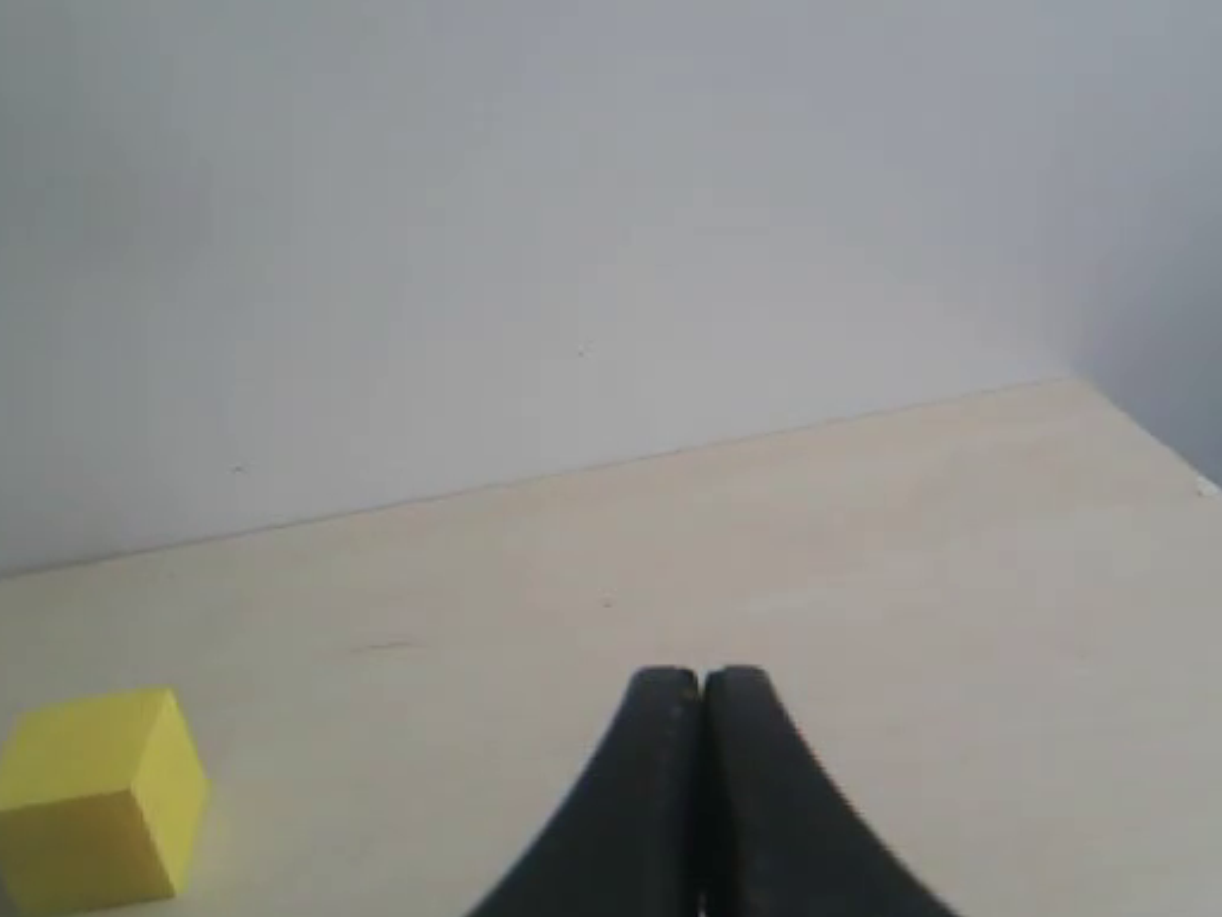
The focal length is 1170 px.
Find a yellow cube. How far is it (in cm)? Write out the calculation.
Pixel: (94, 799)
Edges: (74, 701), (107, 906)
Size in pixels = √((107 - 74)² + (906 - 701)²) = 208 px
Physical size ≈ 8.1 cm
Distance from the camera = focal length · physical size / size in pixels = 1170 · 8.1 / 208 = 45.6 cm
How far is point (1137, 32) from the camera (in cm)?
67.7
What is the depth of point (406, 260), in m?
0.649
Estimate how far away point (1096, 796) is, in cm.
47.2
